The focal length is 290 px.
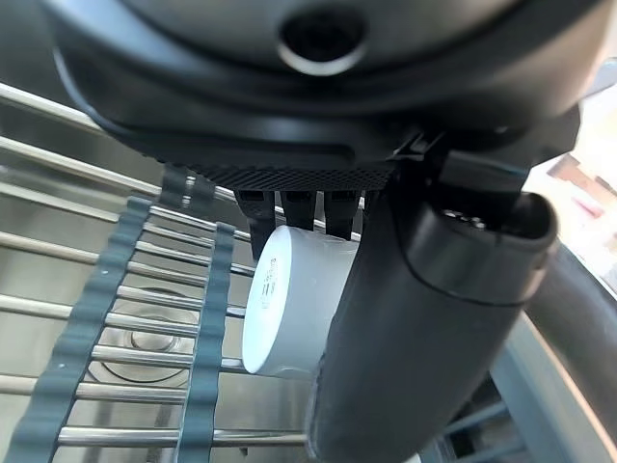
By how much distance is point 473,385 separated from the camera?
0.230ft

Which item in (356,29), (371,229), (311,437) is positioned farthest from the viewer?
(311,437)

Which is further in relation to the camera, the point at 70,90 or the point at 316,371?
the point at 316,371

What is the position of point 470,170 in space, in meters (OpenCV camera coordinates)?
(0.028, -0.014, 0.055)

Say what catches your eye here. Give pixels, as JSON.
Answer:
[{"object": "sink rack", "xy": [115, 317]}, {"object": "white cup", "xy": [294, 304]}]

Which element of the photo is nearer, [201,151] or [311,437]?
[201,151]

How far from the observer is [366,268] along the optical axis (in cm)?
6.4

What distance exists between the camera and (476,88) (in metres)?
0.05

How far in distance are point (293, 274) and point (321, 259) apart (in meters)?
0.01

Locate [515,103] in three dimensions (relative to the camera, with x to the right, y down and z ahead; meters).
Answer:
(0.033, -0.023, 0.049)

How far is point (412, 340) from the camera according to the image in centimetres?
6.1

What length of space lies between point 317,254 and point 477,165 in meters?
0.07

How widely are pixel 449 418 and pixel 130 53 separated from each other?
0.10 m

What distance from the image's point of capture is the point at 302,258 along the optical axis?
0.369ft

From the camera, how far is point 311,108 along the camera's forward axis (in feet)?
0.17

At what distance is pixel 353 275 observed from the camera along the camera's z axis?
6.9 cm

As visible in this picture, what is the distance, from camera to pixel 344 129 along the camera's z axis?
53mm

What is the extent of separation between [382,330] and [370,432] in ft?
0.12
